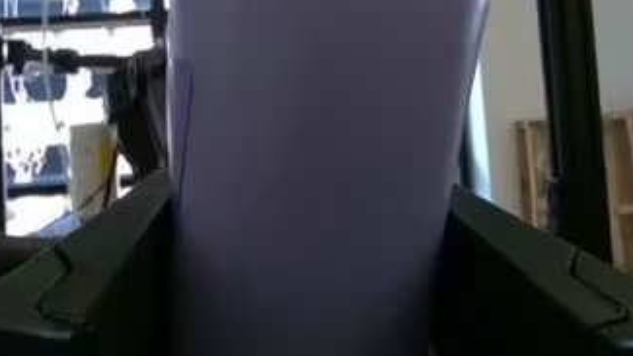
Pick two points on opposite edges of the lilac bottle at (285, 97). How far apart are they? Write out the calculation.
Physical span ≈ 3.9 cm
Edge pixels: (171, 95), (467, 101)
Span in the image = √((467 - 171)² + (101 - 95)²) = 296 px
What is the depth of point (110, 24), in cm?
315.0
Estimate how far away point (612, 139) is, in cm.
314.1
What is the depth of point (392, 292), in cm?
8.2
